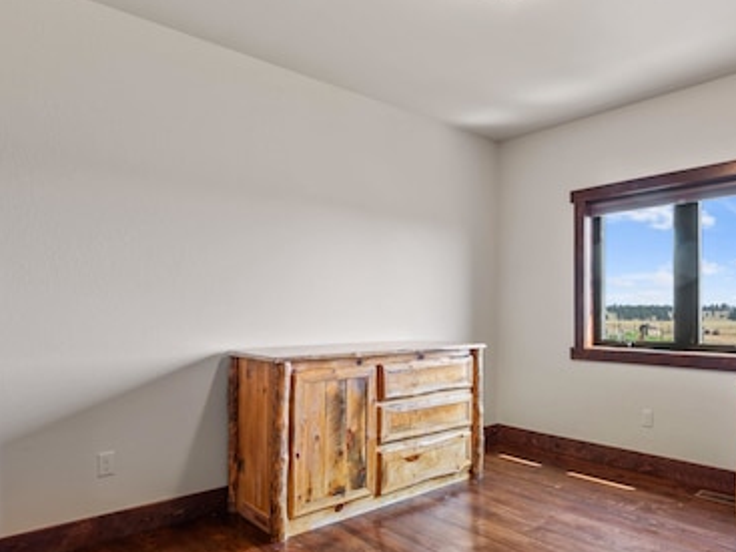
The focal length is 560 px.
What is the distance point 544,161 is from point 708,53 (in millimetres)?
1471

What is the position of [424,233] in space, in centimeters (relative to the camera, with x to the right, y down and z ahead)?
(43, -29, 403)

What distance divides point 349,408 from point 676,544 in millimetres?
1699

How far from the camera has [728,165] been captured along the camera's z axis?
3.00 m

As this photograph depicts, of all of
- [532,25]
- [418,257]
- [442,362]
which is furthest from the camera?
[418,257]

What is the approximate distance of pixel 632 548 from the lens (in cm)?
227

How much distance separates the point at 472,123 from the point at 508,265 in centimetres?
113

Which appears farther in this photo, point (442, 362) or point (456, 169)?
point (456, 169)

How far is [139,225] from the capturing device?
294 centimetres

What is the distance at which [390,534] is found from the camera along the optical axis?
8.64 ft

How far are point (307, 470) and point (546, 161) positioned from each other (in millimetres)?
2828

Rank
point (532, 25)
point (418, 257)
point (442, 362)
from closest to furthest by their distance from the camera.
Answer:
1. point (532, 25)
2. point (442, 362)
3. point (418, 257)

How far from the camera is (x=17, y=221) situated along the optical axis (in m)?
2.67

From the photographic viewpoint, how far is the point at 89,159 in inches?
112

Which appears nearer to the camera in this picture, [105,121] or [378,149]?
[105,121]

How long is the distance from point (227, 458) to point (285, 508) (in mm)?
586

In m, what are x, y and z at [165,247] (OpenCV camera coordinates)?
(-0.96, -0.12, 2.99)

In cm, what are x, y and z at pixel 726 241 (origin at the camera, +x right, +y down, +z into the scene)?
(220, -21, 312)

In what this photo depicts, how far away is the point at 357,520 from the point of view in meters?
2.85

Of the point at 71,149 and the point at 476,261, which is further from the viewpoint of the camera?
the point at 476,261

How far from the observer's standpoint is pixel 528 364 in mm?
4158

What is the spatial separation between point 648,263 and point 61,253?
3337 mm

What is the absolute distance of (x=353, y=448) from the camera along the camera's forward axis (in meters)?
2.90
